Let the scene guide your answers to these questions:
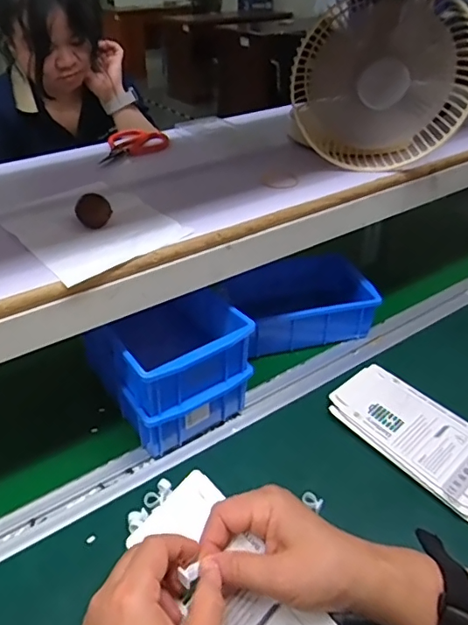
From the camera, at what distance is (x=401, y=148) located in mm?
609

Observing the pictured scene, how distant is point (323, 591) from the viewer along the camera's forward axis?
35.2 centimetres

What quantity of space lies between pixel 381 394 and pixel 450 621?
259mm

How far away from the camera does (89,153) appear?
625 mm

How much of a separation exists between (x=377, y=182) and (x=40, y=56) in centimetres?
64.7

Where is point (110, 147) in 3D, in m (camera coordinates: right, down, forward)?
(-0.164, -0.219, 0.643)

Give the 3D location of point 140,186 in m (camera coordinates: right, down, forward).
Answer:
(-0.108, -0.145, 0.565)

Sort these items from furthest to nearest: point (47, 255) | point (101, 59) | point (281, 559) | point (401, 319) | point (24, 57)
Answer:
point (101, 59) > point (24, 57) > point (401, 319) > point (47, 255) > point (281, 559)

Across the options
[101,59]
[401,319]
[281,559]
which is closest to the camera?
[281,559]

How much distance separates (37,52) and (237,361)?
26.78 inches

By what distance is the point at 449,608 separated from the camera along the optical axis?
0.365 m

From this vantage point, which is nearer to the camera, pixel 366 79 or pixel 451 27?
pixel 451 27

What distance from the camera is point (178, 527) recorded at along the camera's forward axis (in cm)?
40.1

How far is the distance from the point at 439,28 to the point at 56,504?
0.618m

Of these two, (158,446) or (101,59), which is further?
(101,59)

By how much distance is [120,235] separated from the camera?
0.461 m

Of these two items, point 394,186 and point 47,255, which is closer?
point 47,255

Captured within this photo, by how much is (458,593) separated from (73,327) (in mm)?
333

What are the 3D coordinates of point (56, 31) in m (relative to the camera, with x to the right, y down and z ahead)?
(-0.310, -0.491, 0.820)

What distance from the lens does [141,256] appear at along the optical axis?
0.431 metres

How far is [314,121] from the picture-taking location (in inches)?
23.83

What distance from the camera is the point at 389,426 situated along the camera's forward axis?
56.8 cm

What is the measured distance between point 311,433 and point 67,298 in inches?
12.18
